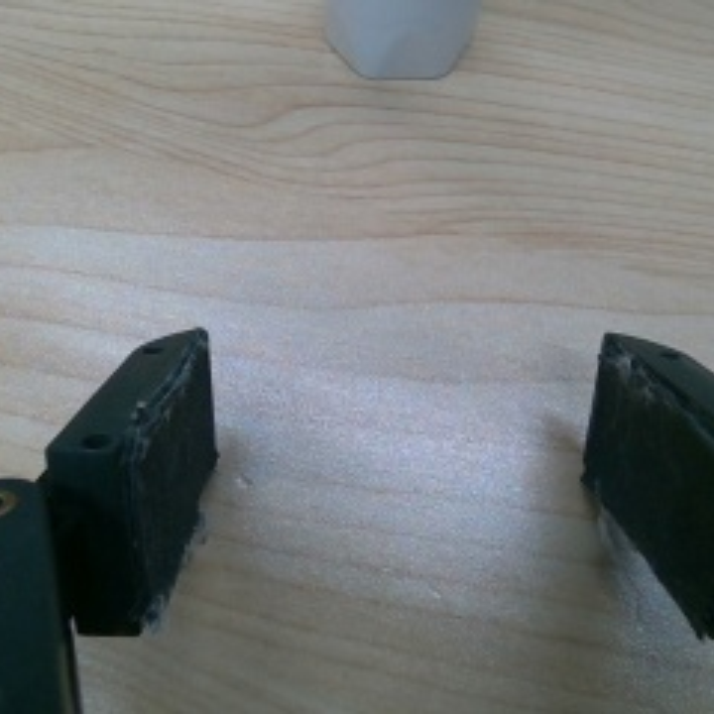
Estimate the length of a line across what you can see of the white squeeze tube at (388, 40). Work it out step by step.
Real span ~ 3.3 cm
Opposite edges: (328, 40), (468, 40)
Span in pixels = 468 - 328 = 140 px
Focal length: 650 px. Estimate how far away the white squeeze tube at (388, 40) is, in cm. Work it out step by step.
Depth = focal length * real span / span in pixels = 650 * 3.3 / 140 = 15.3 cm
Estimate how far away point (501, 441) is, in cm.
10.9
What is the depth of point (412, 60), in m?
0.146
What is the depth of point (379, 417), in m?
0.111
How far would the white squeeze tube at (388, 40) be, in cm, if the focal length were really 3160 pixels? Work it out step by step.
Depth = focal length * real span / span in pixels = 3160 * 3.3 / 140 = 74.5 cm
